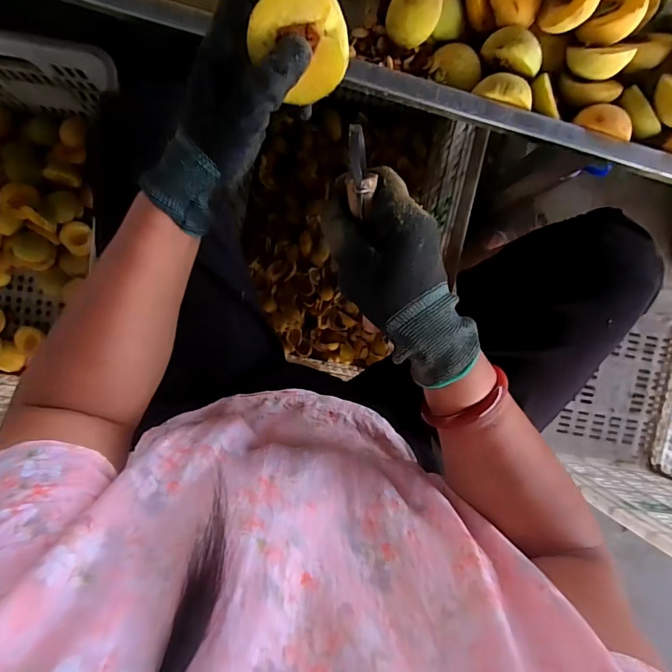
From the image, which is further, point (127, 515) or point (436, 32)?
point (436, 32)

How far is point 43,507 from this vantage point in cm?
22.2

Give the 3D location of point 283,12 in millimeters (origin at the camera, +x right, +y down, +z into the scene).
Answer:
(-31, -185, 261)

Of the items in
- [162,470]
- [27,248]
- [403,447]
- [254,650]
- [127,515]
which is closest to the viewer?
[254,650]

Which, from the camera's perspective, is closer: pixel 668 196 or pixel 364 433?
pixel 364 433

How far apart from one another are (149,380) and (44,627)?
20.4 centimetres

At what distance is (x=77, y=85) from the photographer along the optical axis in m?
0.638

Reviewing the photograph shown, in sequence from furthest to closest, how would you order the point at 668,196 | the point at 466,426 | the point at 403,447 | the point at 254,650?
the point at 668,196 → the point at 403,447 → the point at 466,426 → the point at 254,650

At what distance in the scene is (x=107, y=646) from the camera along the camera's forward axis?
175 millimetres

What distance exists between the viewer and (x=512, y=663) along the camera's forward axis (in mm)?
217

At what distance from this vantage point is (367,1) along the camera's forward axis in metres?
0.514

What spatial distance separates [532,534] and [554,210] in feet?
2.473

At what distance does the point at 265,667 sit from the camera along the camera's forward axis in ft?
0.630

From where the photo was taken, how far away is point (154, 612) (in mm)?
196

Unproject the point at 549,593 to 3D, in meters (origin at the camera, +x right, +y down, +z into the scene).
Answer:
(0.125, 0.152, 0.266)

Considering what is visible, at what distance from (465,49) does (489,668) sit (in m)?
0.504

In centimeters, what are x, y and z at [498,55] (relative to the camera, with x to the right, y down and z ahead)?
(15.8, -27.4, 45.5)

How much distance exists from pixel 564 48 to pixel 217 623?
0.569m

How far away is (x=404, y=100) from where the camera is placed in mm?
446

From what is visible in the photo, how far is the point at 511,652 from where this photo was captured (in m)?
0.221

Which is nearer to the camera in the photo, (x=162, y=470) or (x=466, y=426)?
(x=162, y=470)

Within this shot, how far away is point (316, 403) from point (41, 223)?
617 millimetres

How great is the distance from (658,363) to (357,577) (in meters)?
0.927
